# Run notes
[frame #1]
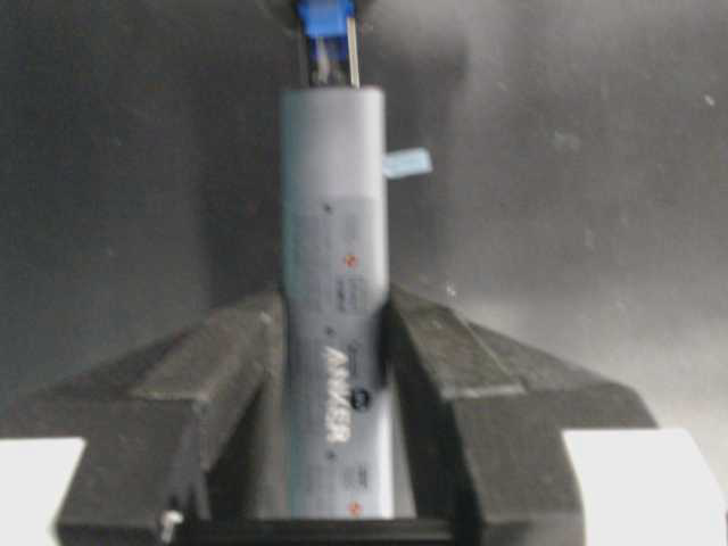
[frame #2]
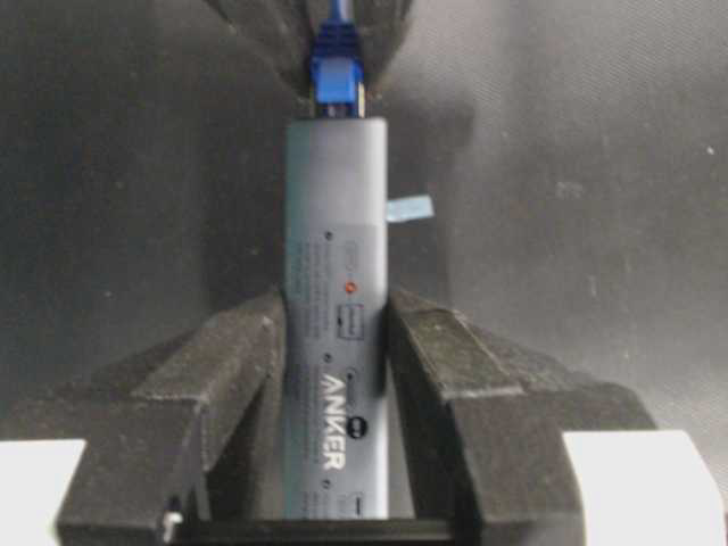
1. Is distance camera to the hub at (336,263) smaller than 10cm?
no
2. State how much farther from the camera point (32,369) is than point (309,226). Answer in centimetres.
8.2
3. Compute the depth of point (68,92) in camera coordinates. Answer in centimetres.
25.1
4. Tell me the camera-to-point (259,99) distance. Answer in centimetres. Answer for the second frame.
24.7
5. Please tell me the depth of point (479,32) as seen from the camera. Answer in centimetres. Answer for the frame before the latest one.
24.0
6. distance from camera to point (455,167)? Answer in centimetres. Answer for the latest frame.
24.1
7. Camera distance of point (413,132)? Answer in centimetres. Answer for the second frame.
24.3
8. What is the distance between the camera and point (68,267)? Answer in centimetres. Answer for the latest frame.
24.3
